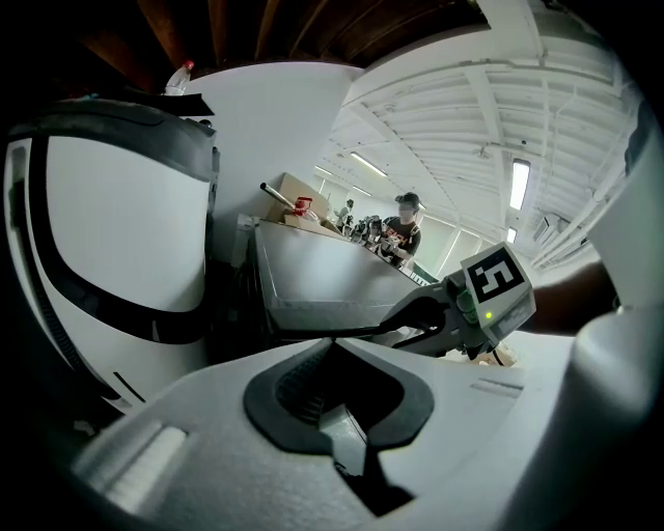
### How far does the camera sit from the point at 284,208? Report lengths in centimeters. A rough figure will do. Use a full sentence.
The camera sees the point at 284,208 at a depth of 92 cm.

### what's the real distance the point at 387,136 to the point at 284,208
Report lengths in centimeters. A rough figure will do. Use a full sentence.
Measured point to point, the point at 387,136 and the point at 284,208 are 285 cm apart.

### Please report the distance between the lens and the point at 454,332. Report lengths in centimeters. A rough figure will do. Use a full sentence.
The picture puts the point at 454,332 at a depth of 15 cm.

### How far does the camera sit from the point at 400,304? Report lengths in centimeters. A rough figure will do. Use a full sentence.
The range from the camera to the point at 400,304 is 23 cm.

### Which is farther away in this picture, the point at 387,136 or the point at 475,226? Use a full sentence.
Between the point at 387,136 and the point at 475,226, the greater distance from the camera belongs to the point at 475,226.

